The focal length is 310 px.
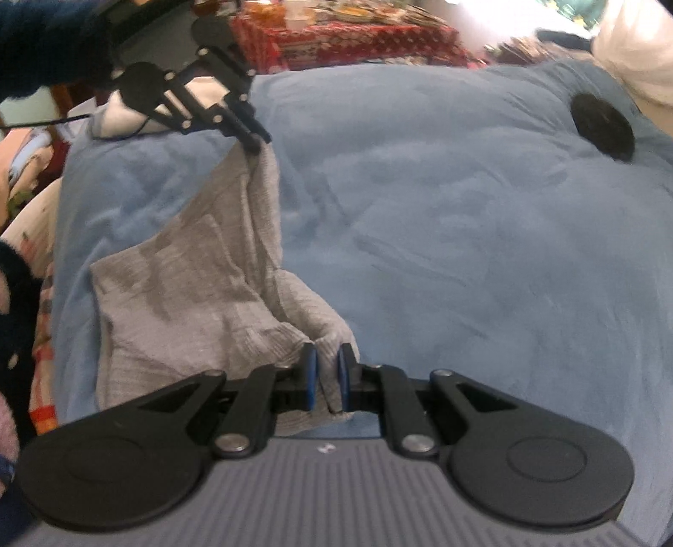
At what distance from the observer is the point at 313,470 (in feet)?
0.17

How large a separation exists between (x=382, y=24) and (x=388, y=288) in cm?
145.0

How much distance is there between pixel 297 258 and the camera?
340 millimetres

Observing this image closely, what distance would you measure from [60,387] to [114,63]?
0.942 feet

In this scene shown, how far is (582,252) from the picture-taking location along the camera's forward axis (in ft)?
1.12

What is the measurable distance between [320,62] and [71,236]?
1232 mm

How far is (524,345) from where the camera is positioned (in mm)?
259

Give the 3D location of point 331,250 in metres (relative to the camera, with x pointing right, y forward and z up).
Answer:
(-0.005, 0.345, 0.025)

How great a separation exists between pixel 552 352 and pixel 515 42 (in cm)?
193.2

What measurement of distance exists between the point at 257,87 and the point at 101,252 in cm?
46.4

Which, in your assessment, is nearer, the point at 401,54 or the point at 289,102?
the point at 289,102

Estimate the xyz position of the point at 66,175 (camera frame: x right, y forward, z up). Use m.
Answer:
(-0.384, 0.319, 0.143)

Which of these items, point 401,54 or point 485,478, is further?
point 401,54

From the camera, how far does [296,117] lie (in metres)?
0.49

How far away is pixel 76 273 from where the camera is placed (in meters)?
0.26

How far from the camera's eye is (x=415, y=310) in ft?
0.95

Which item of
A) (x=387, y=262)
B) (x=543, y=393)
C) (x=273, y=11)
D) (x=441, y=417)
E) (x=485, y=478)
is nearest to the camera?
(x=485, y=478)

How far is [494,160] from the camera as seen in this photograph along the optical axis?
0.47 metres

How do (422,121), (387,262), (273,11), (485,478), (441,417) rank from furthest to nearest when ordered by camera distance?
(273,11)
(422,121)
(387,262)
(441,417)
(485,478)

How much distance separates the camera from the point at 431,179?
41.1 cm

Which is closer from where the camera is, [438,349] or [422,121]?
[438,349]

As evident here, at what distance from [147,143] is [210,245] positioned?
0.934 feet

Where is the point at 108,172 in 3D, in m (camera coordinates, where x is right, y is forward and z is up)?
(-0.310, 0.340, 0.141)
